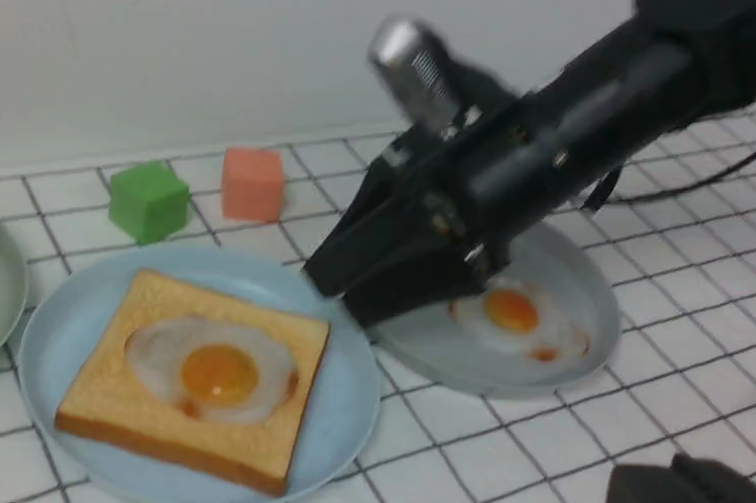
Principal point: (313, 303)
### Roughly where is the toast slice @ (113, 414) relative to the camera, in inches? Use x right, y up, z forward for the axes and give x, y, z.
(-3.9, -2.1, 17.6)

